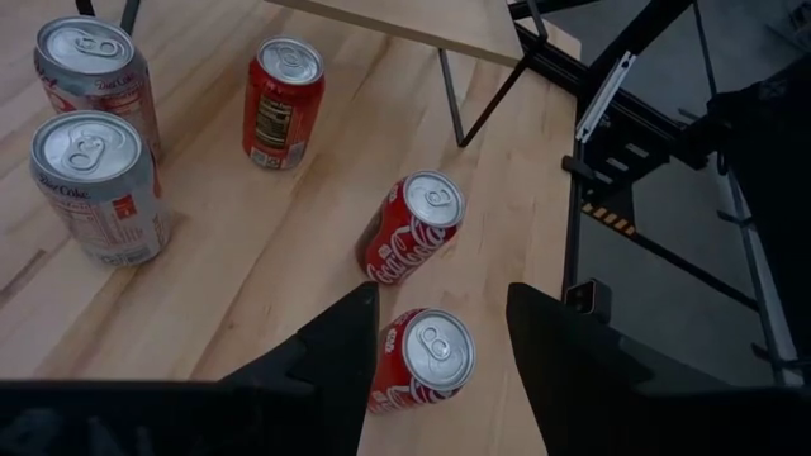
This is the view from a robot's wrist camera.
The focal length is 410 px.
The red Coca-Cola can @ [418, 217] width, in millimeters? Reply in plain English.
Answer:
Best guess: 60 mm.
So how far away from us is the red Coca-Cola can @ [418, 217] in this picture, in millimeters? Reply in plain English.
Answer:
It's 319 mm away.
